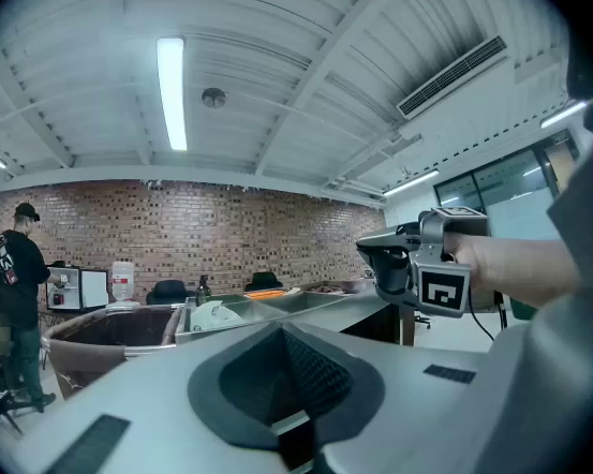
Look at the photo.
What distance separates the spot at pixel (195, 191) from the camera in feet? Roughly is fine. 8 feet
Between the spot at pixel (249, 126) and the spot at pixel (335, 216), what's the distance in feet? Roughly is fine. 9 feet
Give the 3D distance separating the spot at pixel (174, 213) and the spot at pixel (283, 239). Answer in feet. Roughly is fine. 7 feet
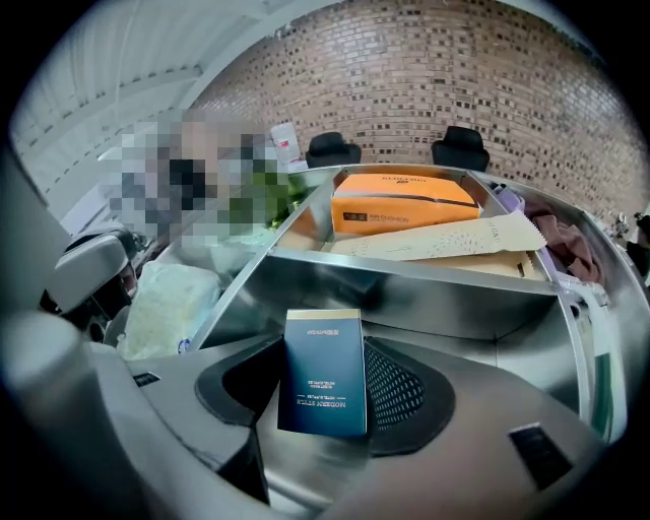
What distance separates the spot at pixel (343, 159) from the camera in feet? Roughly is fine. 4 feet
Between the spot at pixel (371, 127) and the spot at pixel (339, 160), what's the distance in feet? Roughly is fine. 3 feet
Give the 3D distance separating the spot at pixel (353, 159) and the spot at pixel (289, 161). Answer in feet. Roughly is fine. 4 feet
